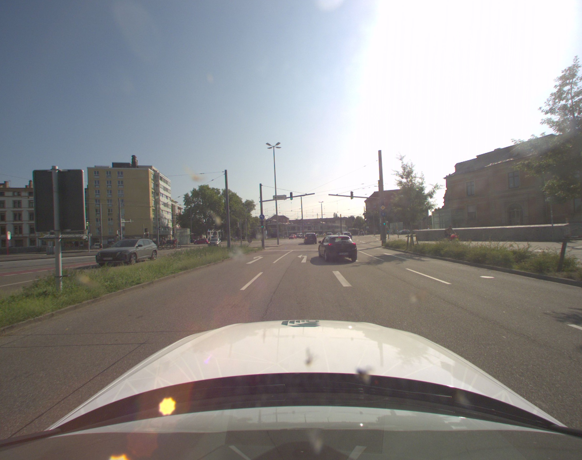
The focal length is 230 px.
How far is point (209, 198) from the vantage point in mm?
75855

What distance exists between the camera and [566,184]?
6.43m

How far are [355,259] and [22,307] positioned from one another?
11346 mm

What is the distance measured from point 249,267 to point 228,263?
223cm

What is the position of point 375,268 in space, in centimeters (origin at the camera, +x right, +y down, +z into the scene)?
(356, 161, 966)

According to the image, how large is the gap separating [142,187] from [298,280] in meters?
77.6

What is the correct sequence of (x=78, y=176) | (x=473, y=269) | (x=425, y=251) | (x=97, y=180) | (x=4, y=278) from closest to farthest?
(x=78, y=176) < (x=473, y=269) < (x=4, y=278) < (x=425, y=251) < (x=97, y=180)

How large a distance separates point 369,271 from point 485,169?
42107mm

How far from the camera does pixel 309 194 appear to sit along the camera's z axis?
26.3 meters

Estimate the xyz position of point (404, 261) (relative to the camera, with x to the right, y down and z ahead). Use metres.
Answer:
(5.89, 1.61, 11.82)

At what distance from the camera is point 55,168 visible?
616 cm

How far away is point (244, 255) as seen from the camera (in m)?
17.2

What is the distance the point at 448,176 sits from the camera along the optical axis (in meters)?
42.4

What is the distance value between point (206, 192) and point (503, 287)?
8247 cm

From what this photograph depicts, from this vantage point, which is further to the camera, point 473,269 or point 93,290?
point 473,269

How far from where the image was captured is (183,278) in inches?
323

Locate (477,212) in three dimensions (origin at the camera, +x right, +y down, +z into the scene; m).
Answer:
(31.73, -2.97, 38.59)

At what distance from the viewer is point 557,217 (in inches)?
1180

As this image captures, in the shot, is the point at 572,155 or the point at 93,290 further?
the point at 572,155

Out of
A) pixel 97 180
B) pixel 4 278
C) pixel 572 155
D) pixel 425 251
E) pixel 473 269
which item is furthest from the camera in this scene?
pixel 97 180

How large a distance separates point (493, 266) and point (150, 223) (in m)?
79.6

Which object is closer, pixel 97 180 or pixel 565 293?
pixel 565 293

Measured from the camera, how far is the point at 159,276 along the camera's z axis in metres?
8.07
